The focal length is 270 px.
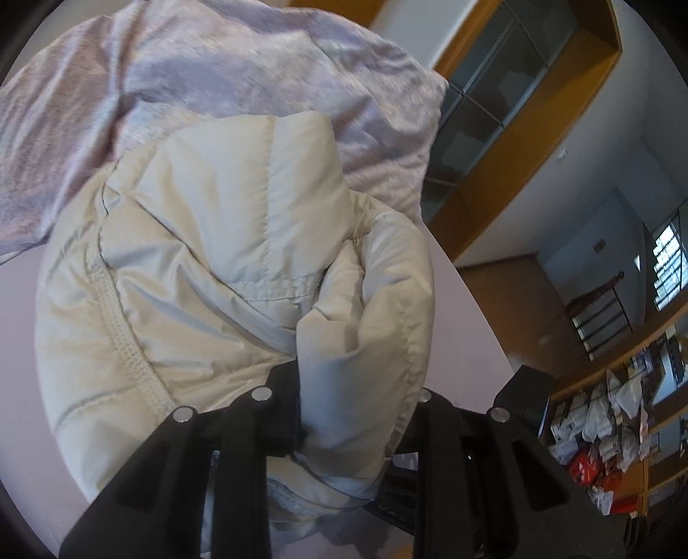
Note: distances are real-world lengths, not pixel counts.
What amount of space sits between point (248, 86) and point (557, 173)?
1.737 metres

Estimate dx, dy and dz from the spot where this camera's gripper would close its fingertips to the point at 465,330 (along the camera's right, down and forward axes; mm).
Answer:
(218, 54, 297)

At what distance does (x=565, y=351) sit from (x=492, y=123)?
251.4 cm

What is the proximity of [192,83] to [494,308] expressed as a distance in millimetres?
2100

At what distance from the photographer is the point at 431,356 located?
0.364 m

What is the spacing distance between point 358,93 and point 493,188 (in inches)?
50.05

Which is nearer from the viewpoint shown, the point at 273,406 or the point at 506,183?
the point at 273,406

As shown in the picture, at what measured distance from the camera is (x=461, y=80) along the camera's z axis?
79.1 cm

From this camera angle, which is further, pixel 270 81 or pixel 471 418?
pixel 270 81

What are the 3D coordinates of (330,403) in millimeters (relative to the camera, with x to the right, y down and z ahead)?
(-3, 33, 65)

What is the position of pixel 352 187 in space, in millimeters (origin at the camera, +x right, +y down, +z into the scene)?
(17, -155, 423)

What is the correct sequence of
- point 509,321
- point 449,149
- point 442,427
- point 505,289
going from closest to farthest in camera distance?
point 442,427, point 449,149, point 509,321, point 505,289

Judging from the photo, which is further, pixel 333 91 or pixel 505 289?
pixel 505 289

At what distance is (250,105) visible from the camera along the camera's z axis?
27.0 centimetres

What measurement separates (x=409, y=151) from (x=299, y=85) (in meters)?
0.279

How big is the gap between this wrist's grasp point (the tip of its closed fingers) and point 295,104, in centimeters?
31.8

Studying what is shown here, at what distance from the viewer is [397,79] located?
360mm

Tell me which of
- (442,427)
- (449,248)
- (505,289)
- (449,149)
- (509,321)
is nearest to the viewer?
(442,427)

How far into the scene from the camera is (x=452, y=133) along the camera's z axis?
41.24 inches

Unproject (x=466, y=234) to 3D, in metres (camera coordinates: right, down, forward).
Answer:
(0.741, -0.277, 1.445)

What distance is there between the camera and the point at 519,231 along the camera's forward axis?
1662 mm

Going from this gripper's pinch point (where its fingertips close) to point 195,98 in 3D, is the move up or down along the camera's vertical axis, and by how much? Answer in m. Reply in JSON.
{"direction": "up", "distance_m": 0.274}

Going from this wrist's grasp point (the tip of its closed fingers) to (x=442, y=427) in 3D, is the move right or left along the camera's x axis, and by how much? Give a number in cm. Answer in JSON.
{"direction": "right", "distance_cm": 2.8}

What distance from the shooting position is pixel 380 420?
0.067 metres

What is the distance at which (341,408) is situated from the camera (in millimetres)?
64

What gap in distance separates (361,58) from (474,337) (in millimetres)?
513

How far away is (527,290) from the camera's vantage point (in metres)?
2.270
